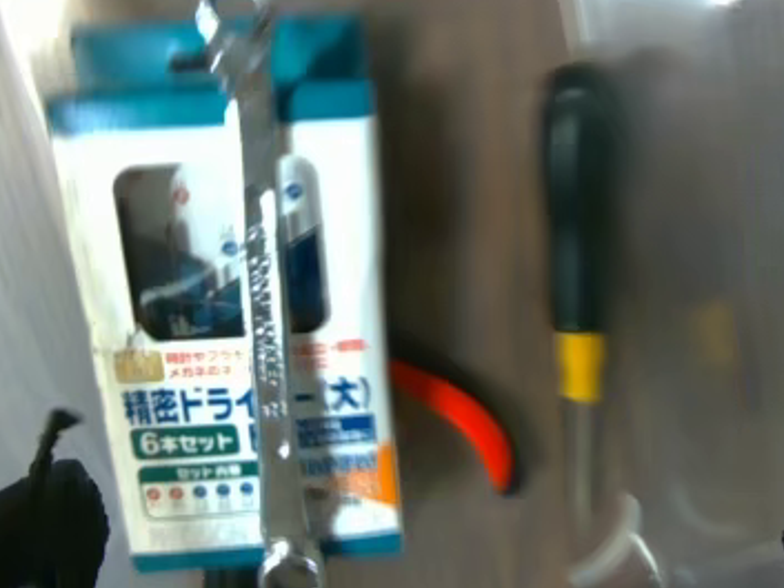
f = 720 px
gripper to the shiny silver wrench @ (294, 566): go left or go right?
Left.
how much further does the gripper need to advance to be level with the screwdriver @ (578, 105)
13.7 cm.
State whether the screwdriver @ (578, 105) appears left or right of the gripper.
Right.
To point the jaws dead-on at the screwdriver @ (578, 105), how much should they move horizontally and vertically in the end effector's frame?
Right: 3.9 cm, then up: 2.4 cm.
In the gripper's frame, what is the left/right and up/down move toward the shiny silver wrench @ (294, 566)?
Left: 4.1 cm, then down: 8.9 cm.
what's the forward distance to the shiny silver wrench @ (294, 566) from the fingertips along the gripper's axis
7.3 cm.
